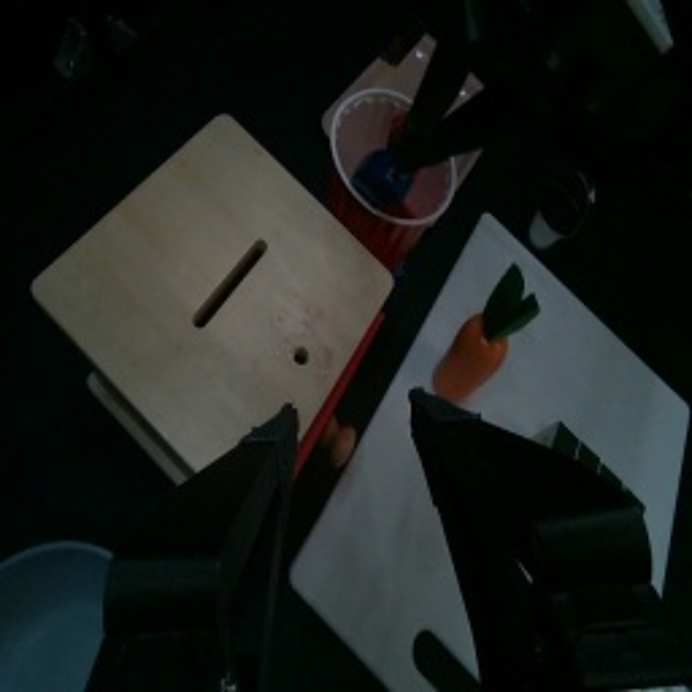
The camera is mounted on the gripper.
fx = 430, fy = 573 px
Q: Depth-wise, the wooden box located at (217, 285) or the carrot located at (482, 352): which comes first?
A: The wooden box.
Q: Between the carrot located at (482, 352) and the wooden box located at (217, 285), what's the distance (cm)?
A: 19.8 cm.
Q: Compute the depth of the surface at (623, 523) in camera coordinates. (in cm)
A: 7.2 cm.
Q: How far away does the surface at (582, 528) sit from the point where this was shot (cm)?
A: 7.2 cm.
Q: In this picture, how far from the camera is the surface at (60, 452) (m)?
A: 0.300 m.
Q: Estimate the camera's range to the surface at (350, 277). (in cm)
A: 27.0 cm.
